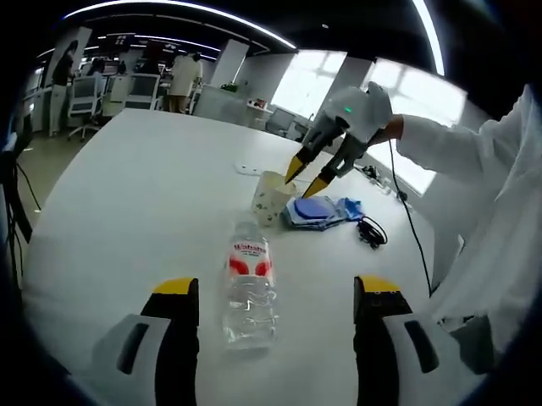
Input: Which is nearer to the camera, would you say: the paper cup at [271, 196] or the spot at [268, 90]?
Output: the paper cup at [271, 196]
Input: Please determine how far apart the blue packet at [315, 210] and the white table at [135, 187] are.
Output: 1.3 ft
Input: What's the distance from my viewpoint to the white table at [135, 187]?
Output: 0.8 ft
